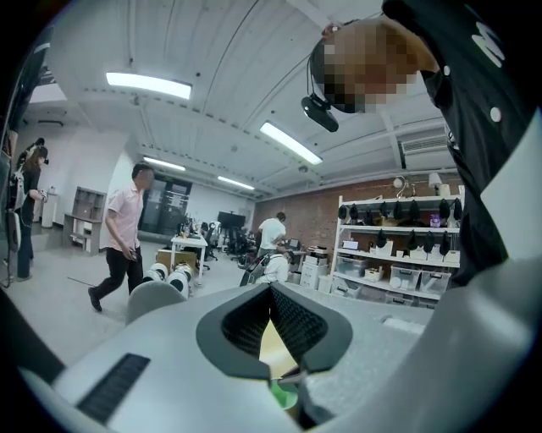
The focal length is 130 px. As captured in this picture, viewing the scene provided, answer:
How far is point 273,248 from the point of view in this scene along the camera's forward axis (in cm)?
265.3

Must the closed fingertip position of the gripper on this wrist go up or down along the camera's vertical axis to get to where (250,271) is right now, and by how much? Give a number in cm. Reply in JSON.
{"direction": "down", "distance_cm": 80.1}

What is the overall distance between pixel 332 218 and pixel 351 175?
1283 millimetres

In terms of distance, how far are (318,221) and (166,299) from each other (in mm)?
3453

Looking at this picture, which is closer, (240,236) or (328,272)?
(328,272)

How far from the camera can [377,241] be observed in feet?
5.16

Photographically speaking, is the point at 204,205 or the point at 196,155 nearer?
the point at 196,155

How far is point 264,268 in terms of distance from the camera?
191.7 cm

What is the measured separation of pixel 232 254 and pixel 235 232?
3.426ft

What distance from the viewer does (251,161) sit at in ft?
10.95

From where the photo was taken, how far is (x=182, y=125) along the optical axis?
1.99 m

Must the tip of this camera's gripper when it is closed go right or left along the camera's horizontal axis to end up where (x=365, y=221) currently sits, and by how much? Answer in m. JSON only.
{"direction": "right", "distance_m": 1.565}

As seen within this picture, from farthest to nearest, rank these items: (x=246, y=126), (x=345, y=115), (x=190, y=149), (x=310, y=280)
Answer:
(x=190, y=149), (x=310, y=280), (x=246, y=126), (x=345, y=115)

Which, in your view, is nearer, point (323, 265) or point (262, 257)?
point (262, 257)

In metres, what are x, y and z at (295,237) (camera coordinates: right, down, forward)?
(0.776, 0.608, 3.983)

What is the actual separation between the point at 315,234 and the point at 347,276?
62.54 inches

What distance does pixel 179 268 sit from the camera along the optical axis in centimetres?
162.0

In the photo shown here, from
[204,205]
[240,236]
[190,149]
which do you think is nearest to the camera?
[190,149]

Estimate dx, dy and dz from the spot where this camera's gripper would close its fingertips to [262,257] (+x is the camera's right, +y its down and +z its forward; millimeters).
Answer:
(-145, 586, 1908)

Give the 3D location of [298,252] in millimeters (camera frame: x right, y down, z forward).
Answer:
(727, 898, 3233)

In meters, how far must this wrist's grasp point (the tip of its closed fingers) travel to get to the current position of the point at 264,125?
1.92

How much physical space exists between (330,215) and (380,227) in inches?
60.45

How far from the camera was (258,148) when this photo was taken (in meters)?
2.41

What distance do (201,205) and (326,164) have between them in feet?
15.78

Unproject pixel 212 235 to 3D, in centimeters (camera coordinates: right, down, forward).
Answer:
(-182.5, 55.5, 384.8)

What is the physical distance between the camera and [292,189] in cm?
451.4

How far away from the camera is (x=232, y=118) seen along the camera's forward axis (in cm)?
184.4
